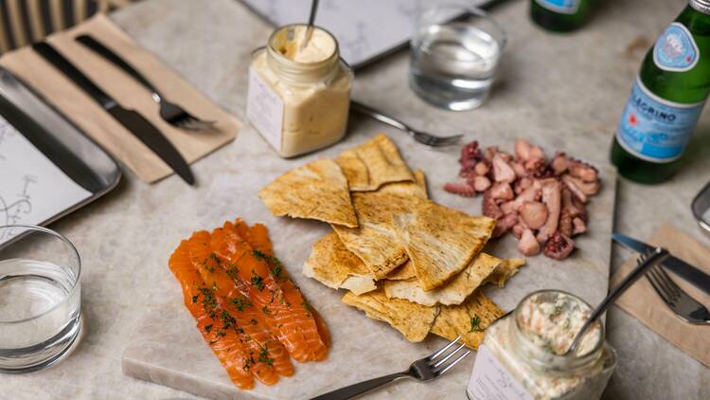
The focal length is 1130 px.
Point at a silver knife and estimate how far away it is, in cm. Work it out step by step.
Location: (119, 114)
Edges: (36, 44), (193, 176)
Size in pixels = sqrt((193 - 36)^2 + (176 - 44)^2) = 205 px
True size: about 18.9 cm
Distance = focal length * true size / size in pixels = 1130 * 18.9 / 205 = 104.2 cm
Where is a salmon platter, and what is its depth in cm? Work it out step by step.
Location: (247, 304)
Edges: (196, 232), (292, 372)
Size in pixels = sqrt((292 - 196)^2 + (372 - 232)^2) = 170 px
True size: about 13.3 cm
Distance = focal length * true size / size in pixels = 1130 * 13.3 / 170 = 88.4 cm
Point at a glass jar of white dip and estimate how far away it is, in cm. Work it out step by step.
Location: (299, 91)
Edges: (298, 25), (300, 154)
Size in pixels = sqrt((300 - 298)^2 + (154 - 25)^2) = 129 px
True size: about 11.3 cm
Distance = focal length * true size / size in pixels = 1130 * 11.3 / 129 = 99.0 cm
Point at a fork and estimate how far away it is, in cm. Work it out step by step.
Location: (156, 95)
Edges: (79, 35), (201, 130)
Size in pixels = sqrt((201 - 79)^2 + (130 - 35)^2) = 155 px
True size: about 14.4 cm
Distance = focal length * true size / size in pixels = 1130 * 14.4 / 155 = 105.0 cm
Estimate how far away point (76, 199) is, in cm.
95.7
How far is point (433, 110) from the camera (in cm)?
110.5
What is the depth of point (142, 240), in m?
0.957
